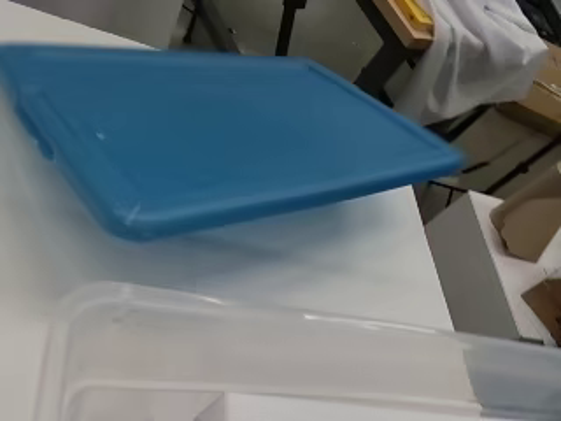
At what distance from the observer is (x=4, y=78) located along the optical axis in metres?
0.413

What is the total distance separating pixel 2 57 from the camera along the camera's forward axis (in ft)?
1.394

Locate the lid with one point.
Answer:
(220, 139)

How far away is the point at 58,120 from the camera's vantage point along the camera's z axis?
38.4 centimetres
